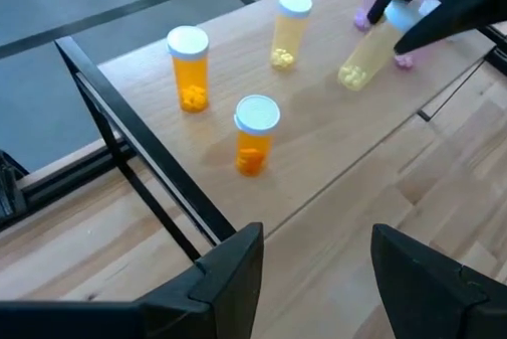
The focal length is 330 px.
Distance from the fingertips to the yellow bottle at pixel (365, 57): 21.6 centimetres.
